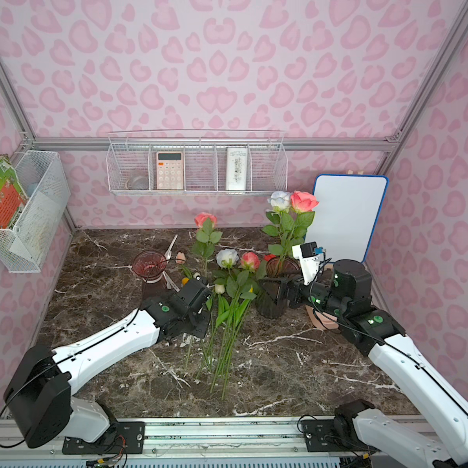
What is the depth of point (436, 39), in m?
0.770
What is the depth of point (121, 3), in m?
0.725
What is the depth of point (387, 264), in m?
1.068
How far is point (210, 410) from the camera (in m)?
0.795
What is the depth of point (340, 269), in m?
0.571
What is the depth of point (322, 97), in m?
0.889
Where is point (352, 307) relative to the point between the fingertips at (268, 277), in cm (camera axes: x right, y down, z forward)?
12.0, 4.3, -17.2
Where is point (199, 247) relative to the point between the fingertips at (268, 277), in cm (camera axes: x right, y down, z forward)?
-17.2, -7.6, 18.5
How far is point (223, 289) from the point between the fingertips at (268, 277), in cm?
28.8
